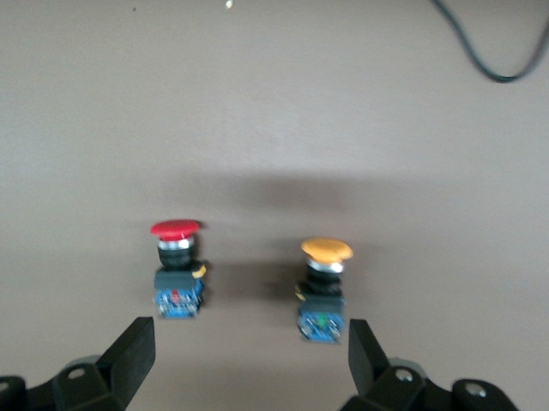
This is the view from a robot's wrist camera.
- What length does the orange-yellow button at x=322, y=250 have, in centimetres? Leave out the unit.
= 3.9
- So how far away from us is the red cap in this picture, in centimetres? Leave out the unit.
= 26.2
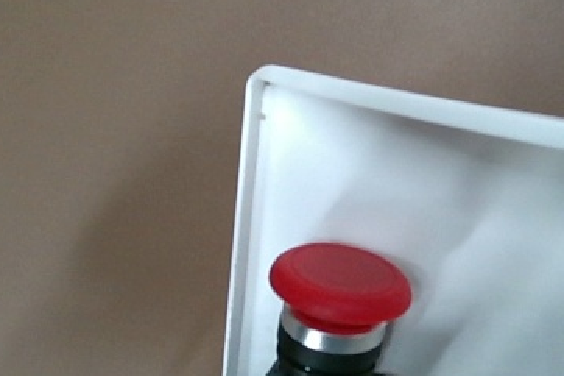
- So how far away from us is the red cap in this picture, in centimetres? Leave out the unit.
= 16.4
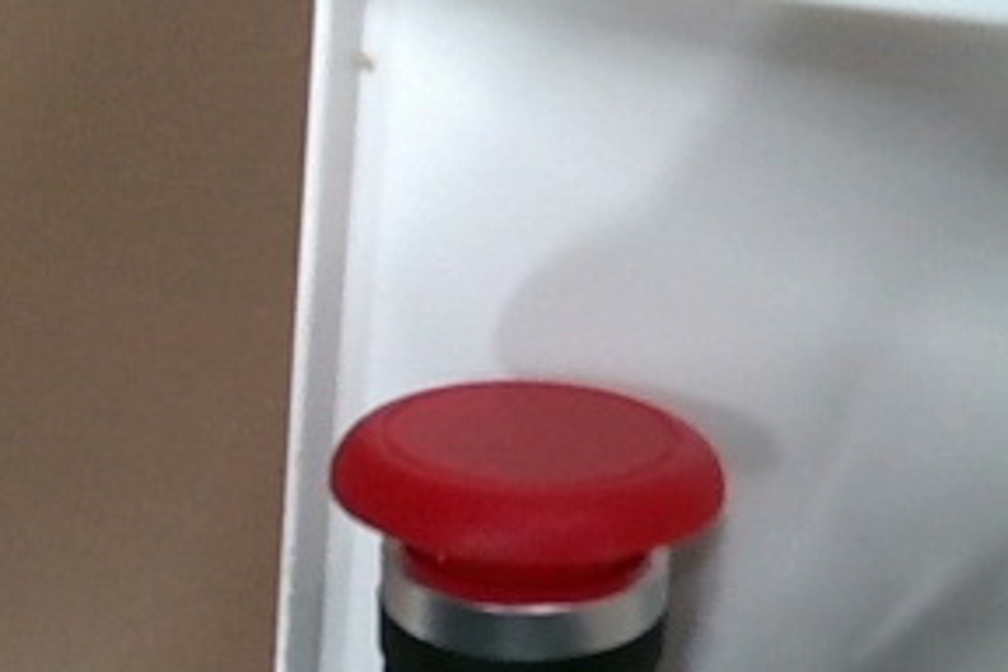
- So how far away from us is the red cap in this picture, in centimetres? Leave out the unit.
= 12.9
